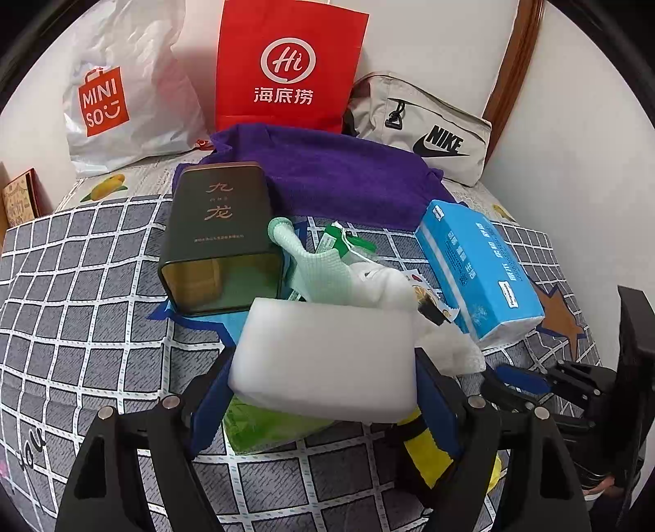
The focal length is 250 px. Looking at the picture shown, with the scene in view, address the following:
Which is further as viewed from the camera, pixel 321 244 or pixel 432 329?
pixel 321 244

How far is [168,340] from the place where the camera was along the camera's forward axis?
0.148 metres

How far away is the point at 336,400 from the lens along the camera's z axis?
91 mm

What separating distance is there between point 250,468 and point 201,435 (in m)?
0.078

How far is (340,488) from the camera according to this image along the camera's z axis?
11.7 centimetres

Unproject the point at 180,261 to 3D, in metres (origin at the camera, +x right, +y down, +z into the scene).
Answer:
(-0.081, -0.013, 0.127)

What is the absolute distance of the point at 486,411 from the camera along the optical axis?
0.206 feet

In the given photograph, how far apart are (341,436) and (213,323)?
0.118 metres

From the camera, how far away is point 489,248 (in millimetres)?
205

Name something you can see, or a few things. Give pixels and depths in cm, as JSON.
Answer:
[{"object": "grey Nike bag", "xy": [422, 127], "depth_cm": 37.6}, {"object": "dark tin", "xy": [221, 242], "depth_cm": 13.9}, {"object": "white foam sponge block", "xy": [324, 360], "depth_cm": 10.0}, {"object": "green packet", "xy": [262, 430], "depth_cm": 10.9}, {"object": "purple towel", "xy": [348, 176], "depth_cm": 33.8}, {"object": "mint glove", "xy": [315, 266], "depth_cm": 13.2}]

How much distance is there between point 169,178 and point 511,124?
85.2cm

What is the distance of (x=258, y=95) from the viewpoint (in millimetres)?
313

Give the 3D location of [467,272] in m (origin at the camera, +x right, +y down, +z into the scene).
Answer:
(0.128, -0.010, 0.196)

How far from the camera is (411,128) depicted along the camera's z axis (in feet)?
1.237

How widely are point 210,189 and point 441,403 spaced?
19.4 centimetres

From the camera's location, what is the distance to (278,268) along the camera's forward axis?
158 millimetres

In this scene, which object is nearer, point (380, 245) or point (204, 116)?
point (380, 245)

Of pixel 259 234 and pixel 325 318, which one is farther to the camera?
pixel 259 234
